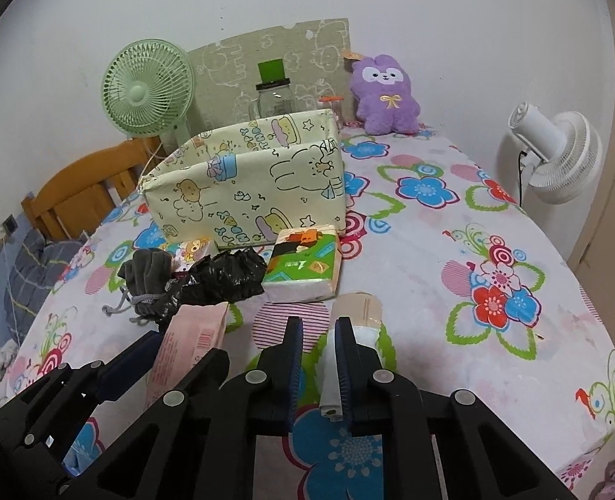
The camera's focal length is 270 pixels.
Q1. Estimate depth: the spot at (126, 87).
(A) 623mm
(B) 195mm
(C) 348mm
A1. C

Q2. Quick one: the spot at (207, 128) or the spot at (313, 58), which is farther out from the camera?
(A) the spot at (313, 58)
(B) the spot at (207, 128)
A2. B

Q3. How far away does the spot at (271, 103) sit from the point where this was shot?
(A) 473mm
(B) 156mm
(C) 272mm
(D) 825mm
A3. A

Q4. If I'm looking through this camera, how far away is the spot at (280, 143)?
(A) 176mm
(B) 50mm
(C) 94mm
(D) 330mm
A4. D

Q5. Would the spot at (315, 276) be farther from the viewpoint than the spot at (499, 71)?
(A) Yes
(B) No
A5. B

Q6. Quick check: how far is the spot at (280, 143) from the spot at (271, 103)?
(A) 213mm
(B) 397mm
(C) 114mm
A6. A

